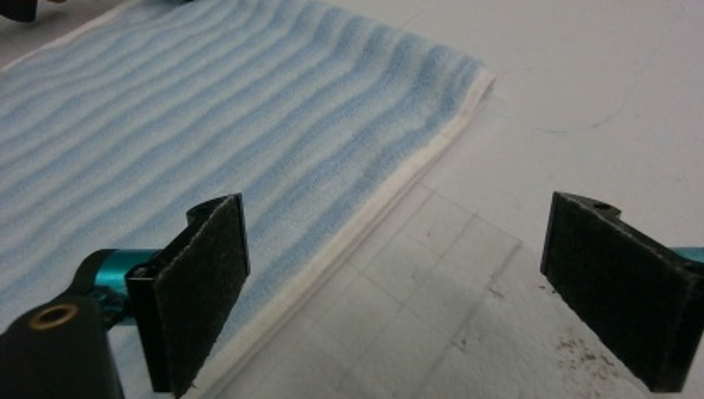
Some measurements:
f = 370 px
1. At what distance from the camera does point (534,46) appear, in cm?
21.4 cm.
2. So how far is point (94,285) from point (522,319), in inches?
4.8 in.
